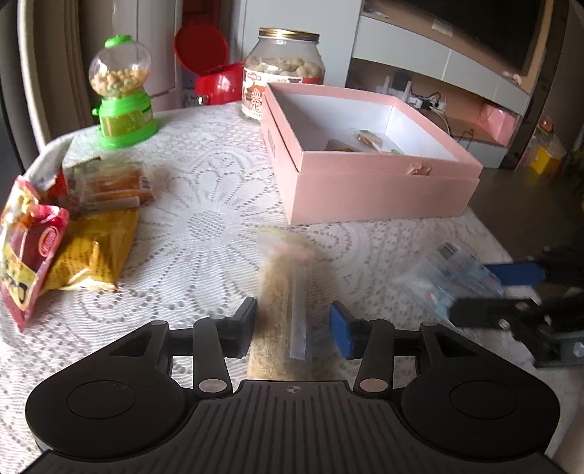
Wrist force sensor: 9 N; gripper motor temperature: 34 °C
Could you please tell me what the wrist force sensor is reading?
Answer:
The wrist force sensor is reading 9 N.
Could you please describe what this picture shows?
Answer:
A robot gripper is reaching over a patterned tabletop with snack packets, a pink open box and a few containers on it.
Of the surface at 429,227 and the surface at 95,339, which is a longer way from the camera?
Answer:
the surface at 429,227
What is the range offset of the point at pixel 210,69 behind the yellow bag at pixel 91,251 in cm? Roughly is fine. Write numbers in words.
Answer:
fifty-two centimetres
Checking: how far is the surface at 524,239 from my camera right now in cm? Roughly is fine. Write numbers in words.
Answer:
one hundred twenty-two centimetres
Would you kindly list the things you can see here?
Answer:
I can see a black gripper, an open box, shiny packets, a jar with a lid, a small dispenser and a patterned tabletop.
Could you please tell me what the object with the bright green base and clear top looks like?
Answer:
A small candy dispenser
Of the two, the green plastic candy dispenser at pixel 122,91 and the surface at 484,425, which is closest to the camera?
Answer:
the surface at 484,425
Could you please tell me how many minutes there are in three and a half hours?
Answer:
There are 210 minutes in three and a half hours.
